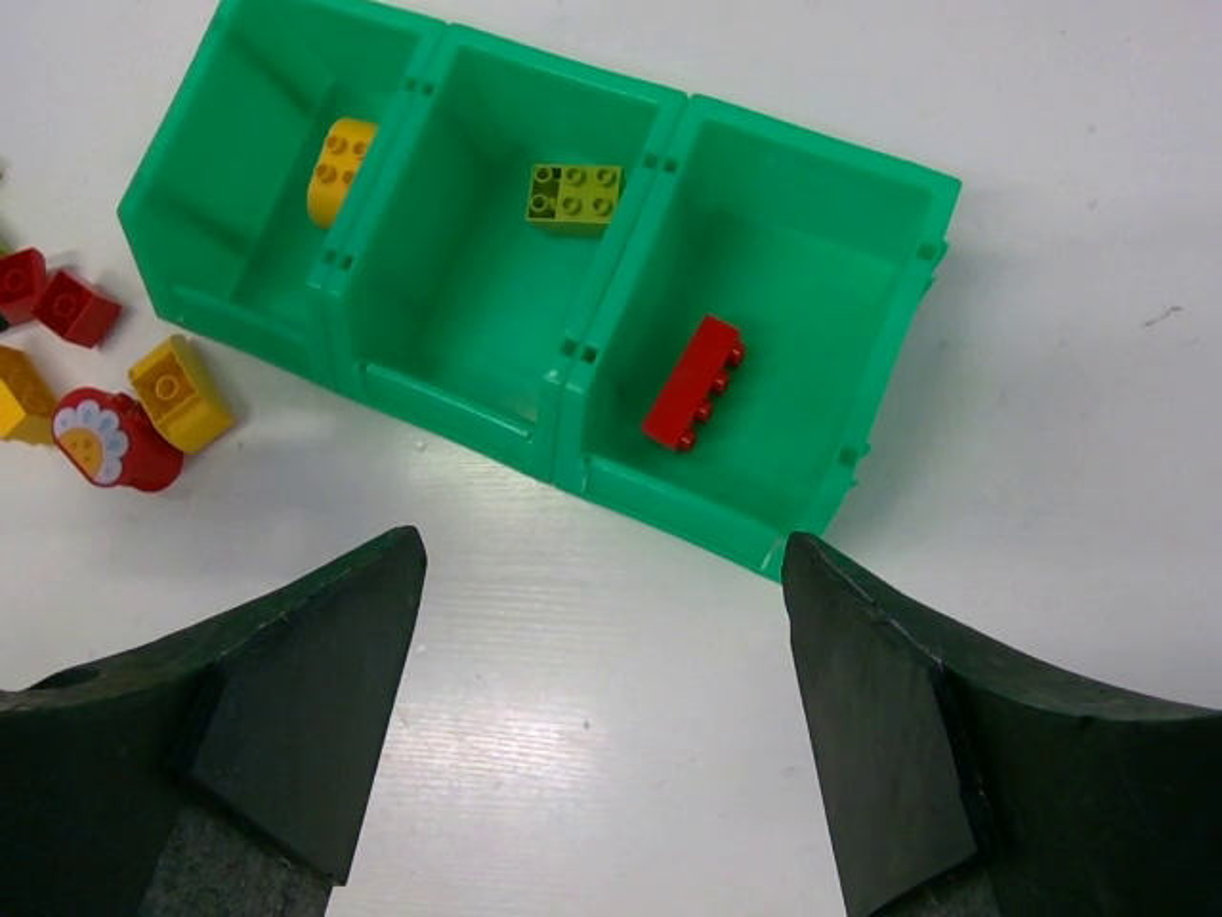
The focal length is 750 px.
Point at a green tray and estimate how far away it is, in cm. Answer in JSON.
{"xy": [516, 339], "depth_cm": 39.6}
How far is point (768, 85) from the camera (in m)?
0.40
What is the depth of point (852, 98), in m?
0.39
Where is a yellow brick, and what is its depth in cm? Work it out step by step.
Location: (172, 383)
Edge pixels: (153, 352), (208, 443)
Apparent size = √((208 - 153)² + (443 - 352)²) = 106 px
Actual size ≈ 5.7 cm
Distance = focal length × actual size / apparent size = 750 × 5.7 / 106 = 40.3 cm
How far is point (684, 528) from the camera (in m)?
0.34
